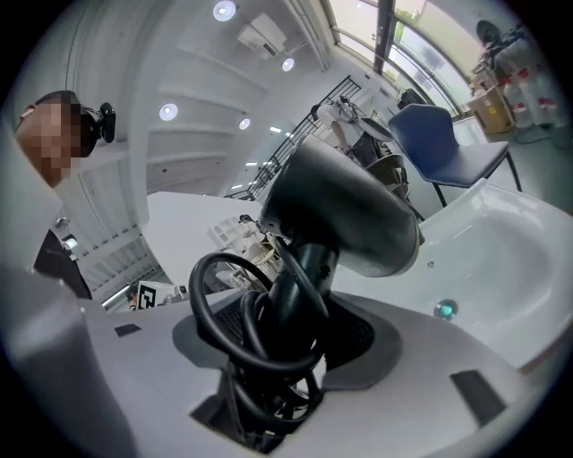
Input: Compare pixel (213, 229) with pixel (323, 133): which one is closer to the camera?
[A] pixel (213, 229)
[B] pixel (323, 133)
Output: [A] pixel (213, 229)
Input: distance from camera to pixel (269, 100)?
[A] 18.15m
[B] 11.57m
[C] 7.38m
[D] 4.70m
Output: [D] 4.70m
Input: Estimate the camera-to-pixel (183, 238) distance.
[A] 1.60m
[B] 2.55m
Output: [B] 2.55m
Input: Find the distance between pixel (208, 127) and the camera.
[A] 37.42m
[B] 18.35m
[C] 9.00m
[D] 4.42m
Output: [D] 4.42m
